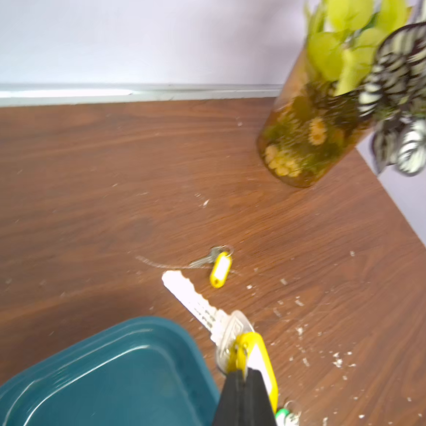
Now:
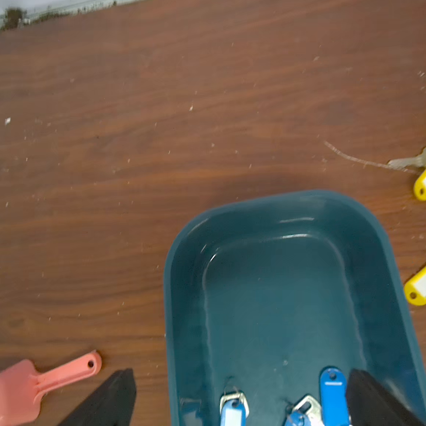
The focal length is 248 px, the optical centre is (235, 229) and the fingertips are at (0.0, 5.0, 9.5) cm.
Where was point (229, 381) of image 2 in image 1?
out of view
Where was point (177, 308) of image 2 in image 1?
out of view
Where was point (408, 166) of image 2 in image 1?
[203, 264]
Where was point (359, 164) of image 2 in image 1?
[168, 270]
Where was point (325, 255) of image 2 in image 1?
[156, 361]
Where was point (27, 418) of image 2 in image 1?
out of view
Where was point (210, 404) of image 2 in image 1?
out of view
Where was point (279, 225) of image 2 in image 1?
[105, 351]
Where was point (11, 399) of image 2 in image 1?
out of view
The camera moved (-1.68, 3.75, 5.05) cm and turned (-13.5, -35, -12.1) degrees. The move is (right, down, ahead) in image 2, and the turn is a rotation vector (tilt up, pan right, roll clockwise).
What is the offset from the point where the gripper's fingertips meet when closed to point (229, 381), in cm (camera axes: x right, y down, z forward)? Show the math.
In image 1: out of view, so can't triangulate
Depth ≈ 22.3 cm
Right of the camera ≈ -0.6 cm
Down from the camera ≈ 12.7 cm
Offset = (right, down, depth) - fingertips = (-0.6, 12.7, 22.3) - (0.0, 5.0, 9.5) = (-0.6, 7.7, 12.8) cm
Would the fingertips close on that exact spot? no
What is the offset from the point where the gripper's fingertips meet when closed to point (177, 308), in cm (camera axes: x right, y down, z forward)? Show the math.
In image 1: out of view, so can't triangulate
Depth ≈ 19.2 cm
Right of the camera ≈ -4.5 cm
Down from the camera ≈ 5.7 cm
Offset = (right, down, depth) - fingertips = (-4.5, 5.7, 19.2) - (0.0, 5.0, 9.5) = (-4.5, 0.7, 9.7) cm
Would the fingertips close on that exact spot? no
